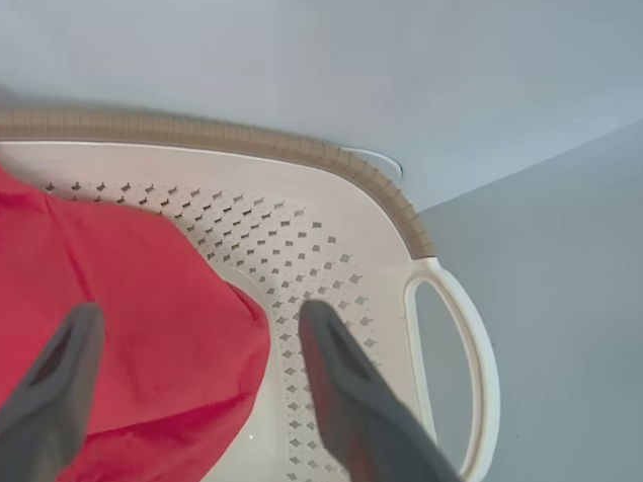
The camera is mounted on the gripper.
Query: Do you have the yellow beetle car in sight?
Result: No
Query: Distance of point (259, 399) from the lens?
Result: Roughly 35 centimeters
Query: Give the pixel coordinates of the basket.
Result: (261, 147)
